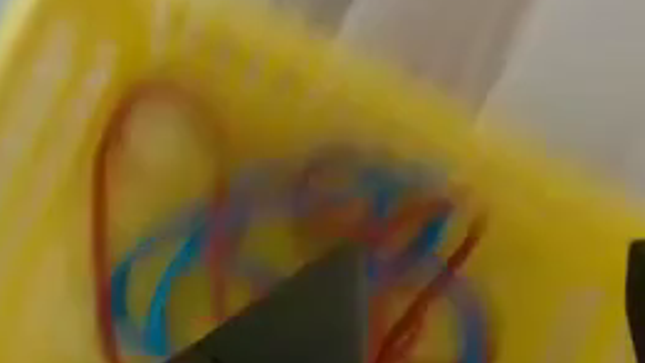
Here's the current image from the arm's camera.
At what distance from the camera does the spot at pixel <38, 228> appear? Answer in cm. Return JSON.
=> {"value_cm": 18.7}
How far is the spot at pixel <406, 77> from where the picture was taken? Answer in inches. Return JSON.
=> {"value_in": 8.2}
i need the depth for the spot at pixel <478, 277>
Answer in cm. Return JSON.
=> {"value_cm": 20.6}
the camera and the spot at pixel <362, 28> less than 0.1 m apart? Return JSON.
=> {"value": false}
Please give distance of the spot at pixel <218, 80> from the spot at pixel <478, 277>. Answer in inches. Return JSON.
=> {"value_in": 3.2}
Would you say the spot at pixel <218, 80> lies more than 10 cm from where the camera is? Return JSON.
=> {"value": true}
